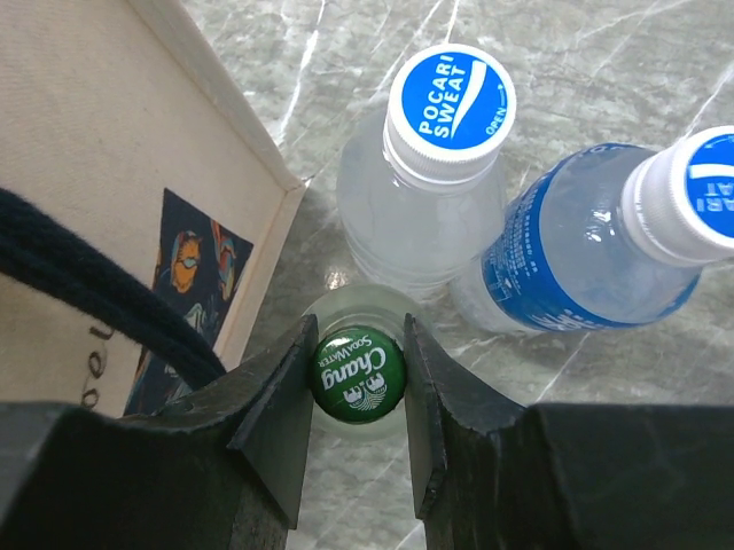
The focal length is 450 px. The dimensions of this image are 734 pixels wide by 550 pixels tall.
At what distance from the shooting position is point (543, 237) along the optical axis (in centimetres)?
14.5

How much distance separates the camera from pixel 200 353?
0.13 m

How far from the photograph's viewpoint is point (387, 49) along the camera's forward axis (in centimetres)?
33.0

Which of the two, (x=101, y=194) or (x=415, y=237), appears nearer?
(x=101, y=194)

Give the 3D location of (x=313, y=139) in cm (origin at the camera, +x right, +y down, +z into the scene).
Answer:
(-4.4, -9.5, 32.1)

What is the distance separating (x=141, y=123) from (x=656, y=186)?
0.14m

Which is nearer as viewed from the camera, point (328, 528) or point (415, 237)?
point (328, 528)

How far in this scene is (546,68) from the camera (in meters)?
0.33

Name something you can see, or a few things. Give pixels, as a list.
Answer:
- green-capped bottle (357,374)

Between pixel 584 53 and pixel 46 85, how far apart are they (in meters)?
0.34

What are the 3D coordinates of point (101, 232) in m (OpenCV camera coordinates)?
(-0.074, -0.011, 0.120)

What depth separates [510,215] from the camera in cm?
17.4

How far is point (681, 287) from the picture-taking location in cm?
13.4

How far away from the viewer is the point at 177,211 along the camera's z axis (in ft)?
0.53

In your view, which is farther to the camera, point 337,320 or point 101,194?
point 337,320

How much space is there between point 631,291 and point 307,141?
246 millimetres

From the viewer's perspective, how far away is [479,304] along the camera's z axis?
0.24 m

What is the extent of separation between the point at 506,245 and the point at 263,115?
22.7 centimetres
